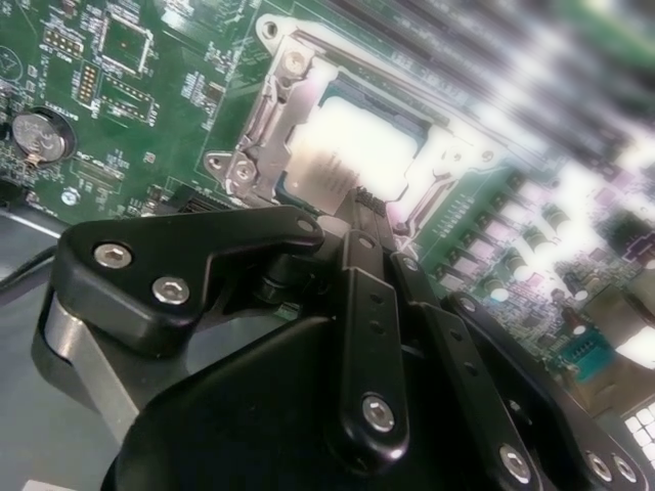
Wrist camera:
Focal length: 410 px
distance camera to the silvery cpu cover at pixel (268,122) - 15.1 centimeters
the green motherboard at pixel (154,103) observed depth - 15.6 centimeters
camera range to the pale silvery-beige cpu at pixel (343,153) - 15.4 centimeters
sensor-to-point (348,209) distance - 14.7 centimeters
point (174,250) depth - 8.2 centimeters
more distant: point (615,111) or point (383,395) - point (615,111)
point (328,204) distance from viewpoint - 16.5 centimeters
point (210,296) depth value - 9.6 centimeters
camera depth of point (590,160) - 15.0 centimeters
